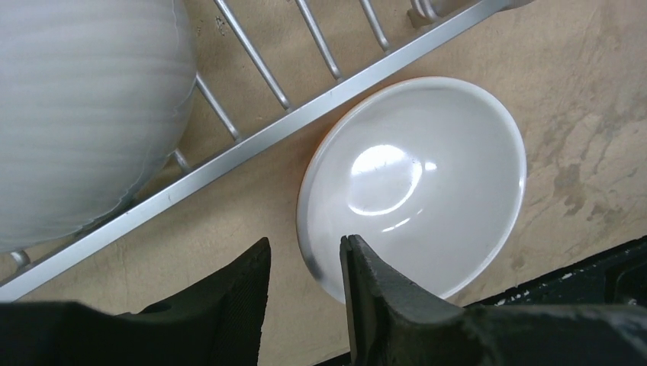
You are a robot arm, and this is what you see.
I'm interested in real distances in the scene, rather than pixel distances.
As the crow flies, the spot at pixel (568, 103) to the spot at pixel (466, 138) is 11.6 cm.
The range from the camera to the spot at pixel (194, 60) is 11.0 cm.
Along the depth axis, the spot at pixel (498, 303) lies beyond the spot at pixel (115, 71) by 19.6 cm.
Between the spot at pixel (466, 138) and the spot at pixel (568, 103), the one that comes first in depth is the spot at pixel (466, 138).
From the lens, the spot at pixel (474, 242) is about 18.0 cm away.
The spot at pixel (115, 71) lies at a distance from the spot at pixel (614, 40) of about 29.0 cm.
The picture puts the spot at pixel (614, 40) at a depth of 21.8 cm.
